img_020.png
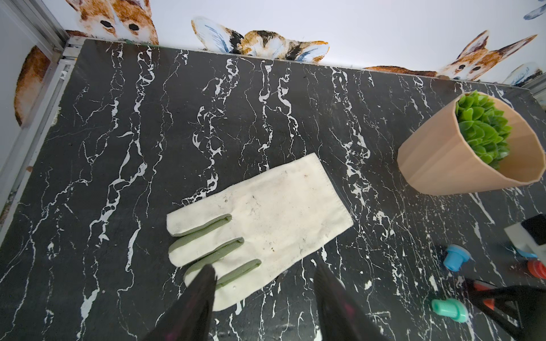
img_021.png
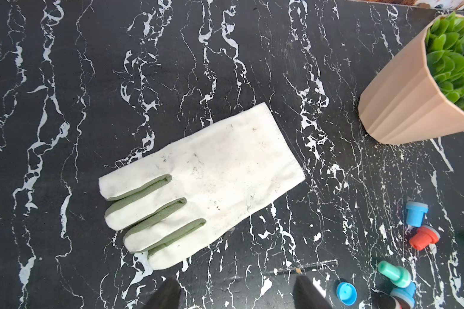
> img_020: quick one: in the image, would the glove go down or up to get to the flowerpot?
up
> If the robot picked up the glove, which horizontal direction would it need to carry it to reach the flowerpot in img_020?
right
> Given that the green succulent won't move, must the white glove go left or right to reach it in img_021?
right
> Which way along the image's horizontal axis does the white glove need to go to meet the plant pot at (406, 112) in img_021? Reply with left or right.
right
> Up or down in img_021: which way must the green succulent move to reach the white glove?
down
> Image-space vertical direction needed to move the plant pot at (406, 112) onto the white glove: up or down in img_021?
down
